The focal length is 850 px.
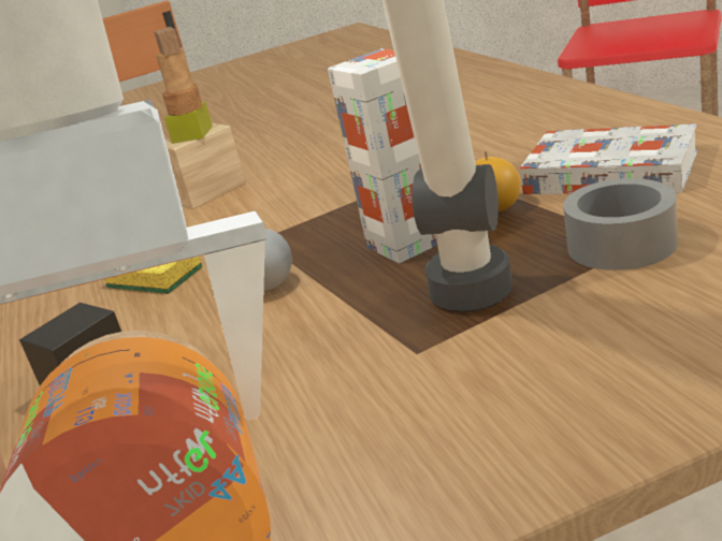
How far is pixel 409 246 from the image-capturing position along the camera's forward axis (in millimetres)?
901

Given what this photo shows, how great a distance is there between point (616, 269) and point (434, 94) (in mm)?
251

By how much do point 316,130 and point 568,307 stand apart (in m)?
0.736

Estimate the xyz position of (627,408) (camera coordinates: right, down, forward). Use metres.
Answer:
(0.192, 0.099, 0.622)

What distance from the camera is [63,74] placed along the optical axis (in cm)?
23.4

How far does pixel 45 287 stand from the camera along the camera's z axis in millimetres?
260

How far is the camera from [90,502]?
0.239 meters

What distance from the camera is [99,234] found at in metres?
0.242

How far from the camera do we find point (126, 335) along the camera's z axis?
32.2cm

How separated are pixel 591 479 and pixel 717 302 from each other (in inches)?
9.40

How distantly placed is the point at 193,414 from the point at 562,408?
1.421 ft

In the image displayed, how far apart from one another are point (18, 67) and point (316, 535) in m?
0.417

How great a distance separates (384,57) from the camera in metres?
0.849

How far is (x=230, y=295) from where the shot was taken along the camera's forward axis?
275 millimetres

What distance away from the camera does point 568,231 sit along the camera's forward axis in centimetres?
82.4

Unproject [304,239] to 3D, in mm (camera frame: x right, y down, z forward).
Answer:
(-67, -36, 1007)

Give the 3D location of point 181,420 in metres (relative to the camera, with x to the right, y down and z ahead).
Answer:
(-0.053, 0.044, 0.247)

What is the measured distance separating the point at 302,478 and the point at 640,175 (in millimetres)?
523
